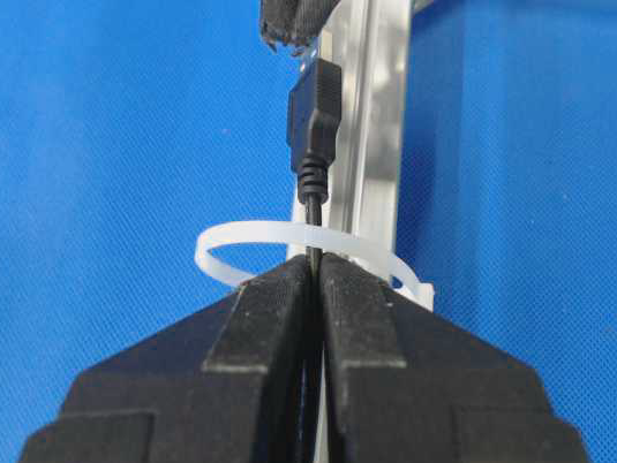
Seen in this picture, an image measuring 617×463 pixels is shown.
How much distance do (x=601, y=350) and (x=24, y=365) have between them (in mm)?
173

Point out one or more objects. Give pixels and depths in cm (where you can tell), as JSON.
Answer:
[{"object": "wire", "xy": [314, 209]}, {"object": "plug", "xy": [313, 123], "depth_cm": 16.5}]

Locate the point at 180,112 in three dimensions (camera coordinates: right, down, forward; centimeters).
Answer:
(-4.4, -4.1, 25.7)

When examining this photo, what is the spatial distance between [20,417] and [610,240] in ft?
0.622

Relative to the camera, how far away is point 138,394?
76 millimetres

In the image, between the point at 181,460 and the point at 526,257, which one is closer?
the point at 181,460

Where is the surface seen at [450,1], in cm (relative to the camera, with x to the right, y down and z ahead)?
(5.2, -8.5, 27.8)

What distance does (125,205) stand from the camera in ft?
0.797

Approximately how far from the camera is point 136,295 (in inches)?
9.09

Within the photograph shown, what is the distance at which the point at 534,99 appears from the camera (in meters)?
0.262

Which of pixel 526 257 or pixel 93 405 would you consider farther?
pixel 526 257

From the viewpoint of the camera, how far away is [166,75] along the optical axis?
0.864 ft

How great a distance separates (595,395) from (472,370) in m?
0.160

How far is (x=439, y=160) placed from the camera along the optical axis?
25.1 centimetres

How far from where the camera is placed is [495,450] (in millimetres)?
69

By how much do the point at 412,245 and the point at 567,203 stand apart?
5.5 cm

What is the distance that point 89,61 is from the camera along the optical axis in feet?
0.868

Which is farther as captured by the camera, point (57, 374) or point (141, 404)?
point (57, 374)
